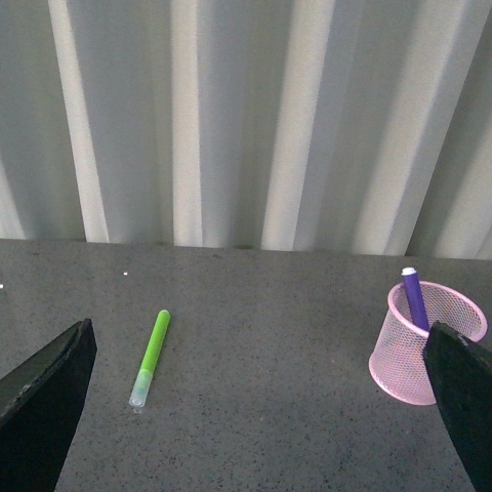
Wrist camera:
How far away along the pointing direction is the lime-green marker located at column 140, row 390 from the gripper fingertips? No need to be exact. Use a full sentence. The fingertips would draw even with the lime-green marker located at column 140, row 390 after a forward move of 21 centimeters.
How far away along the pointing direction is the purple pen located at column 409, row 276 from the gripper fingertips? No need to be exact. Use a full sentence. The fingertips would draw even with the purple pen located at column 409, row 276 after a forward move of 27 centimeters.
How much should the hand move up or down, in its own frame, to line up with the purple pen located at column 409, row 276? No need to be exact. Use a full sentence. In the gripper's own frame, the vertical correction needed to align with the purple pen located at column 409, row 276 is 16 centimeters down.
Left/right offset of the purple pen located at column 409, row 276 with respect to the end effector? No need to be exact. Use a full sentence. Relative to the jaws, the side-to-side position of the purple pen located at column 409, row 276 is 19 centimeters right.
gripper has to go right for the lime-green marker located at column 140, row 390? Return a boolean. false
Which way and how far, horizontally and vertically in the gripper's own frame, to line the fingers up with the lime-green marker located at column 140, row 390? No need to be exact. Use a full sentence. To line the gripper up with the lime-green marker located at column 140, row 390 in its own frame, it should move 9 centimeters left and 25 centimeters down.
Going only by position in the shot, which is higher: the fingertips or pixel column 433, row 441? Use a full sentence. In the shot, the fingertips appear higher than pixel column 433, row 441.
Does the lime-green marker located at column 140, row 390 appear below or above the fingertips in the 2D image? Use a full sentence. In the 2D image, the lime-green marker located at column 140, row 390 is below the fingertips.
